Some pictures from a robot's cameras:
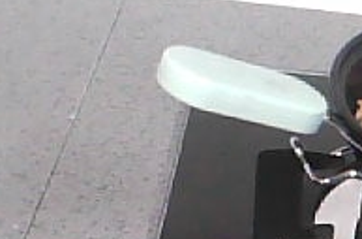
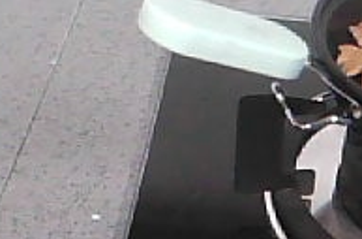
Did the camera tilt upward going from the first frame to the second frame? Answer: no
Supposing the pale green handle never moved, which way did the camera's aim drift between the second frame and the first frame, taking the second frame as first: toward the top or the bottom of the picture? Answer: the top
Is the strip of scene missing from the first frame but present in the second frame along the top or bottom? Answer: bottom
